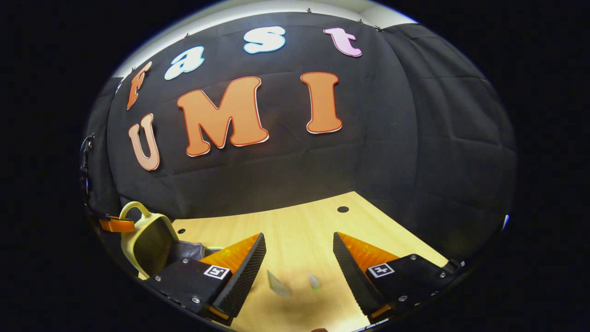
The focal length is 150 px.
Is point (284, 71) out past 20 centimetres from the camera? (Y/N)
Y
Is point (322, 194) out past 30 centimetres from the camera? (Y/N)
Y
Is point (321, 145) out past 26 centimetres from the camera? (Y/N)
Y
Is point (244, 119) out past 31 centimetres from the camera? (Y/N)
Y
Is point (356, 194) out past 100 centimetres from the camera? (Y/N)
N
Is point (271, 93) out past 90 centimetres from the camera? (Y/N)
N
